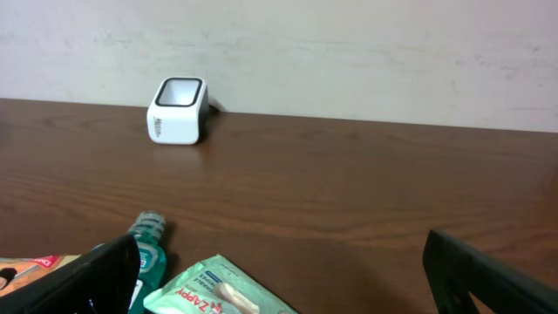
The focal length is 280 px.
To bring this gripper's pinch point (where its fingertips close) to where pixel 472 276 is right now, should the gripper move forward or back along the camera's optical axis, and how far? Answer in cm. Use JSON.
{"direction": "back", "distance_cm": 2.4}

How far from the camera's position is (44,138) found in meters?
0.51

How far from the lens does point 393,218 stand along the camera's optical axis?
13.77 inches

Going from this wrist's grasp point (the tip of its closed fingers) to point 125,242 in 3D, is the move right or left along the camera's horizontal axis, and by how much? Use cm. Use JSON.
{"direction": "left", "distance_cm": 4.8}

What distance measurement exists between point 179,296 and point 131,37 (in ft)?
1.75

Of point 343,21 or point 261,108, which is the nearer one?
point 343,21

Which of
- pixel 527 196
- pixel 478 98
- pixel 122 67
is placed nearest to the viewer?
pixel 527 196

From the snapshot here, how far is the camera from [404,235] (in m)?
0.33

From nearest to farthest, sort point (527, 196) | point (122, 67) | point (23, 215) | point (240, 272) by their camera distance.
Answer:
point (240, 272) < point (23, 215) < point (527, 196) < point (122, 67)

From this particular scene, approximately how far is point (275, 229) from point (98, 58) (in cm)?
53.9

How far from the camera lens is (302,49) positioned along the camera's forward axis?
1.754 feet

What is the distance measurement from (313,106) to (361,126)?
10.6cm

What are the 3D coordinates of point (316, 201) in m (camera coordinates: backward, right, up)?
(-0.376, 0.053, -0.060)

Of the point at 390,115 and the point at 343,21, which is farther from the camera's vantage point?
the point at 390,115

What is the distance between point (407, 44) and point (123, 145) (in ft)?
1.76

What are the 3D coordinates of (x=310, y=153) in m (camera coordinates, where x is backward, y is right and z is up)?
(-0.483, 0.059, 0.004)

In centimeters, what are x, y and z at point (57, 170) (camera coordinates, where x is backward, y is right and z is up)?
(-42.3, -33.0, -2.2)

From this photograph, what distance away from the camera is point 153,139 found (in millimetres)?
485

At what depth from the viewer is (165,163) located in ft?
1.46

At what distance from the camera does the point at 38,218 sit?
336 millimetres

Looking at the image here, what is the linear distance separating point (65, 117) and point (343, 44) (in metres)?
0.58

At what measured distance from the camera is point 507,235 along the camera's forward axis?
328mm

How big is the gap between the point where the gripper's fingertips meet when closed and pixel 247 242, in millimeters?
229

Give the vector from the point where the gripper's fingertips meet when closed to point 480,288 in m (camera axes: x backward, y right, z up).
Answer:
(0.027, 0.050, 0.003)

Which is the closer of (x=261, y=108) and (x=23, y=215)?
(x=23, y=215)

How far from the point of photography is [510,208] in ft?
1.21

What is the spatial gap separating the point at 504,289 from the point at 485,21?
0.58 meters
